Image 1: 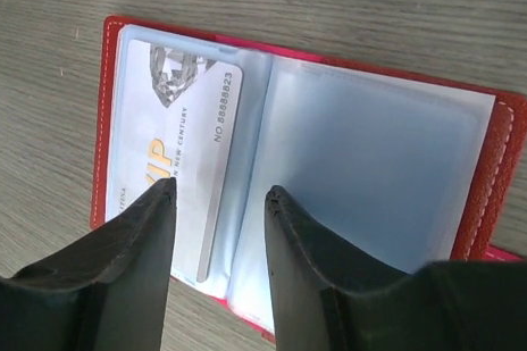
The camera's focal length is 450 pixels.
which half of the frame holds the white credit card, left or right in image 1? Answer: Left
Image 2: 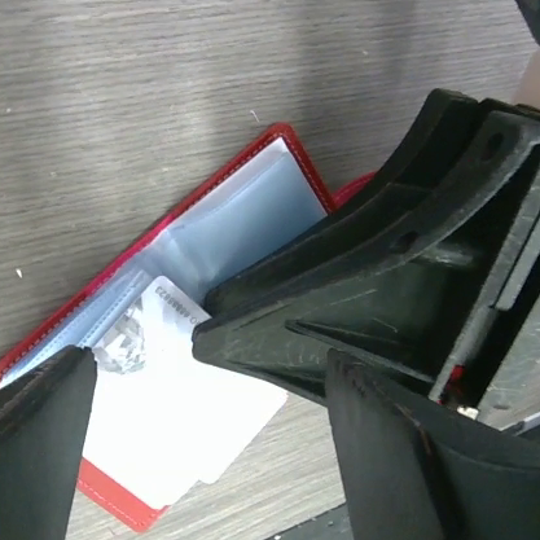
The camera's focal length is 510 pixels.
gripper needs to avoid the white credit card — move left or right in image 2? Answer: Right
